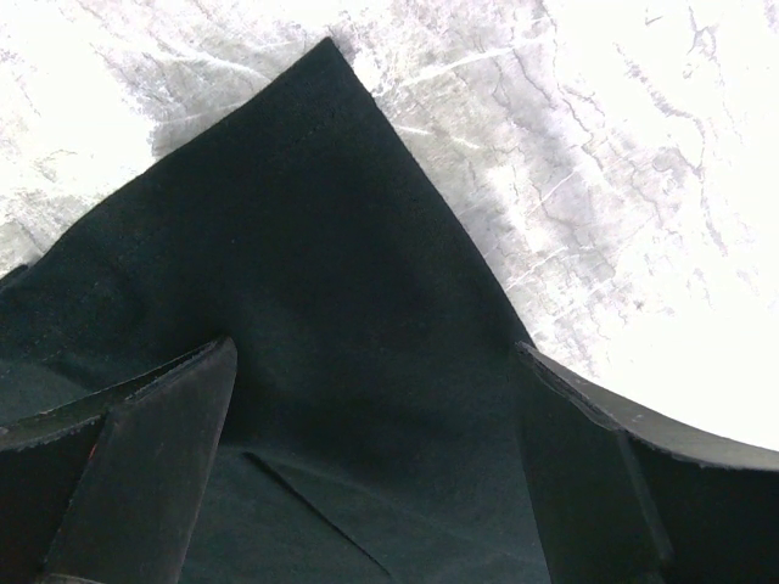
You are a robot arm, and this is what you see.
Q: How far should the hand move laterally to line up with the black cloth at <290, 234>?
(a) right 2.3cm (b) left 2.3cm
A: (b) left 2.3cm
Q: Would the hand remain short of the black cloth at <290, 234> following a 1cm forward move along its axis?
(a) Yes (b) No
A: (a) Yes
